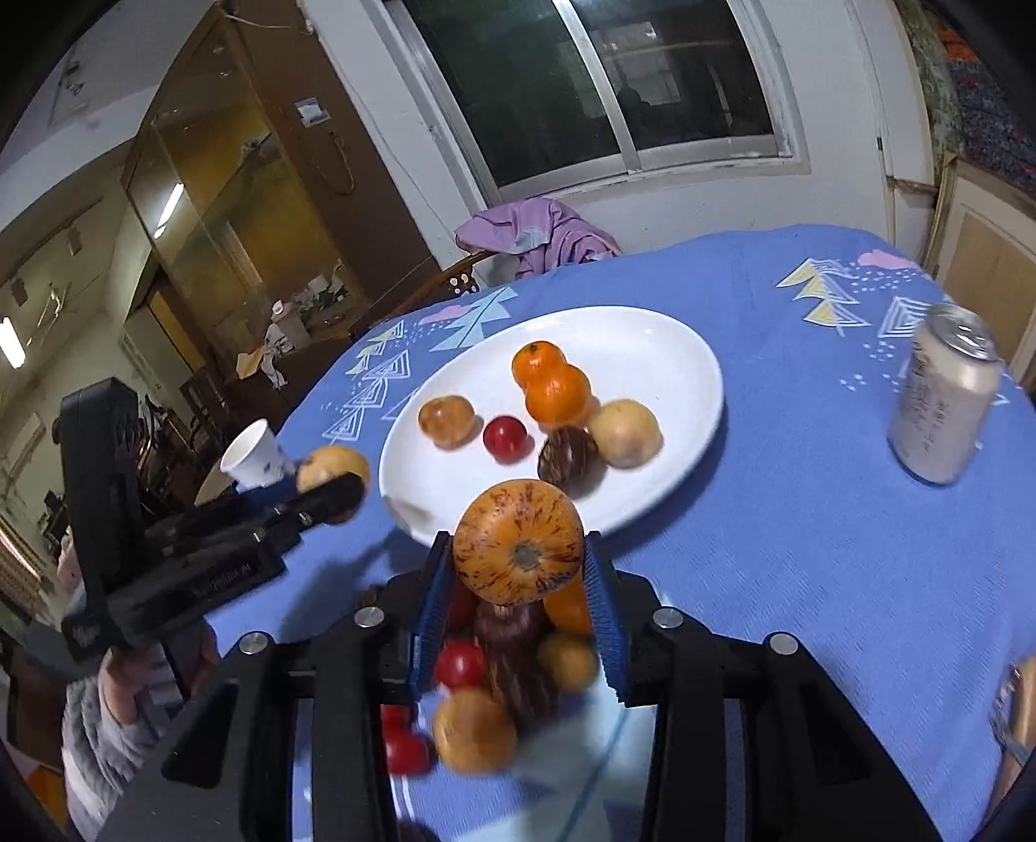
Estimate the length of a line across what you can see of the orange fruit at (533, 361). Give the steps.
Real size ~ 4.1 cm
Edge pixels: (513, 375), (556, 346)
Size in the image = sqrt((556 - 513)**2 + (375 - 346)**2) = 52 px
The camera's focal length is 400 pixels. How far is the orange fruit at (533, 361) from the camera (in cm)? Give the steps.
Distance = focal length * real size / size in the image = 400 * 4.1 / 52 = 31.5 cm
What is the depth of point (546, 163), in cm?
118.1
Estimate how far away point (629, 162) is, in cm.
105.2
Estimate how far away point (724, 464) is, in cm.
22.2
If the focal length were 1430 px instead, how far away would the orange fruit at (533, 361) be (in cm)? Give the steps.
Distance = focal length * real size / size in the image = 1430 * 4.1 / 52 = 112.7 cm
